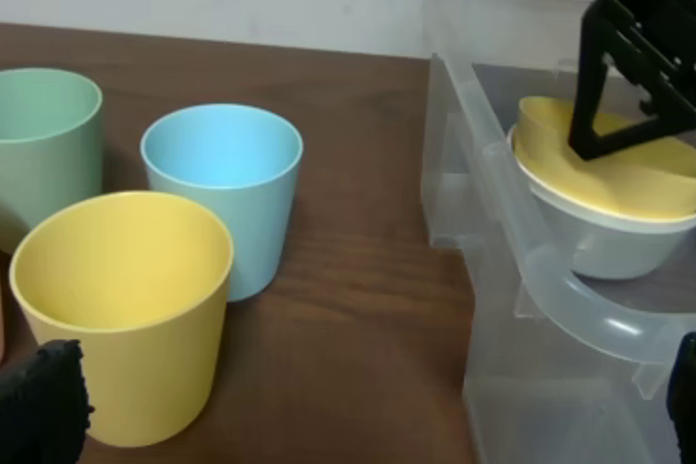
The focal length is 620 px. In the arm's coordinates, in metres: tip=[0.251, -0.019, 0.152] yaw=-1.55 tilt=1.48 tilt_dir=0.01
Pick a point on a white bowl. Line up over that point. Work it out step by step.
White bowl: at (627, 244)
Spot straight below the gripper: below the image
Error right in the image ≈ 0.152 m
Error up in the image ≈ 0.183 m
Image right, in the arm's axes = (cos(yaw), sin(yaw)) = (cos(-1.55), sin(-1.55)) = (0.021, -1.000)
Image up, in the arm's axes = (-sin(yaw), cos(yaw)) = (1.000, 0.021)
Move = error right × image right + error up × image up = 0.152 × (0.021, -1.000) + 0.183 × (1.000, 0.021) = (0.186, -0.148) m
New position = tip + move = (0.251, -0.019) + (0.186, -0.148) = (0.437, -0.167) m
Distance to move = √(0.186² + (-0.148)²) = 0.238 m
Lined up before moving (within 0.02 m)? 0.238 ≥ 0.02, so no
